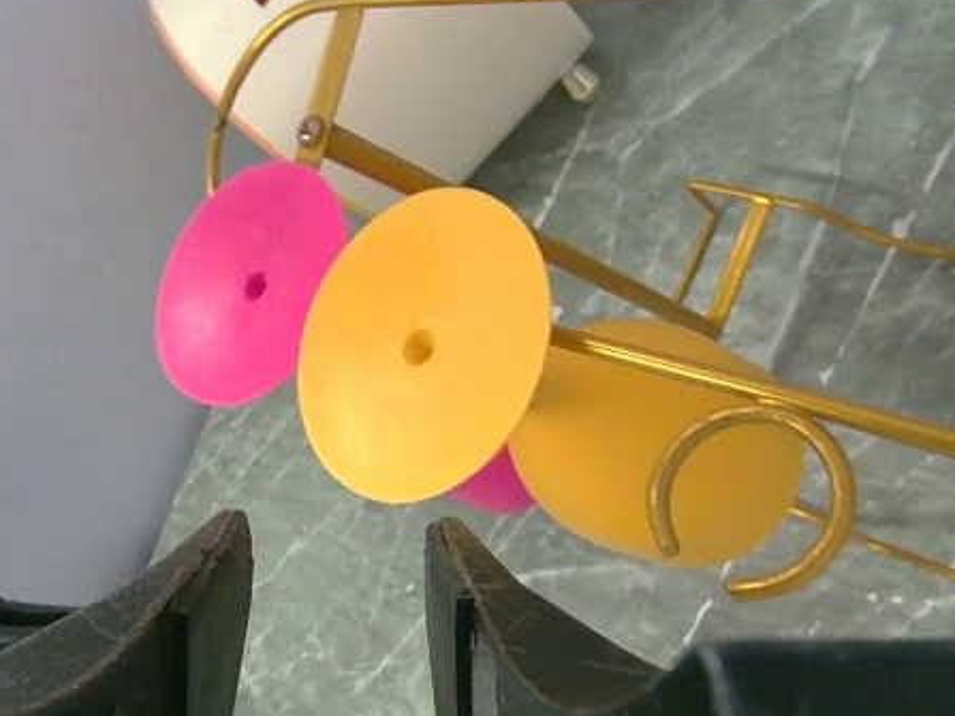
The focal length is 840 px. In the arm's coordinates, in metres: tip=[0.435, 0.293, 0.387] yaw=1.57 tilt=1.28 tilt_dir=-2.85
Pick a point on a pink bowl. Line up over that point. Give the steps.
Pink bowl: pixel (253, 255)
Spot straight below the gripper: (884, 613)
Offset right in the picture ≈ -0.078 m
Offset up in the picture ≈ 0.093 m
Picture right, in the arm's axes = (cos(yaw), sin(yaw)) = (cos(1.57), sin(1.57)) = (0.001, 1.000)
Picture up, in the arm's axes = (-sin(yaw), cos(yaw)) = (-1.000, 0.001)
Move = offset right × picture right + offset up × picture up = -0.078 × (0.001, 1.000) + 0.093 × (-1.000, 0.001) = (-0.093, -0.078) m
Target = tip + move = (0.435, 0.293) + (-0.093, -0.078) = (0.342, 0.215) m
Distance to move = √((-0.093)² + (-0.078)²) = 0.121 m
Lined up already (within 0.02 m)? 0.121 ≥ 0.02, so no
